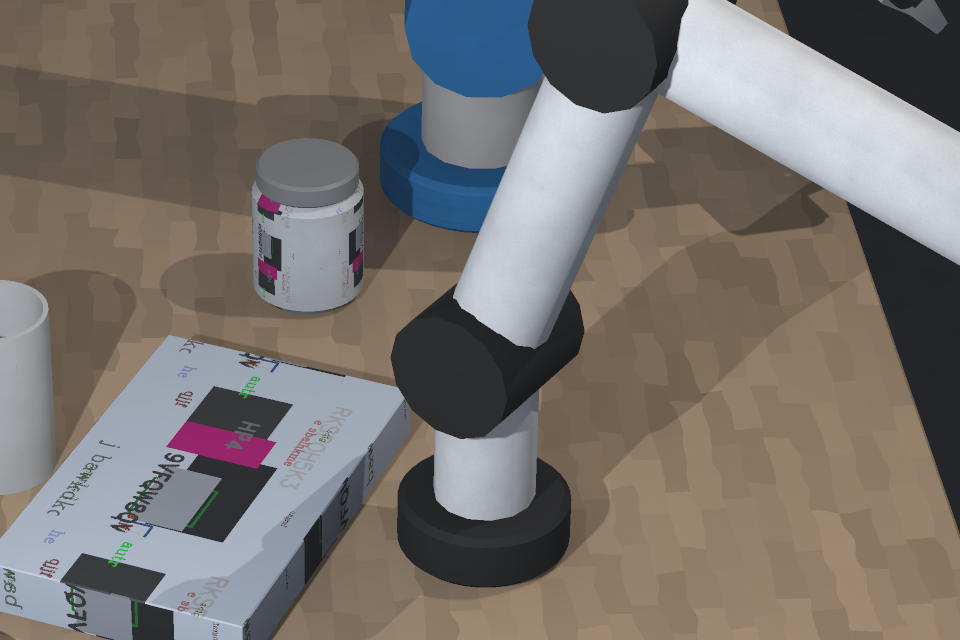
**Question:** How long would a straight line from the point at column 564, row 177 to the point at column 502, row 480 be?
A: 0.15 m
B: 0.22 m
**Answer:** B

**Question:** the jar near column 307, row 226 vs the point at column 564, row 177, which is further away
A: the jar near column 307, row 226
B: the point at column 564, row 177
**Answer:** A

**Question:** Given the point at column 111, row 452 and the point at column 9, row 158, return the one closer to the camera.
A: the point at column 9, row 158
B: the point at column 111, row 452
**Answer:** B

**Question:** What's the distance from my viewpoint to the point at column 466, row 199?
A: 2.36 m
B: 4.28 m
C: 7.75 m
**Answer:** A

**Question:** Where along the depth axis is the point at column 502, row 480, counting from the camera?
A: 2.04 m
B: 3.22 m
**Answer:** A

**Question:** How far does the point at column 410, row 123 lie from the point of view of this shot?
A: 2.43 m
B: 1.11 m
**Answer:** A

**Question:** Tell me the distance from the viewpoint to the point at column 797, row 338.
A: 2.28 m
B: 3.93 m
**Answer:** A

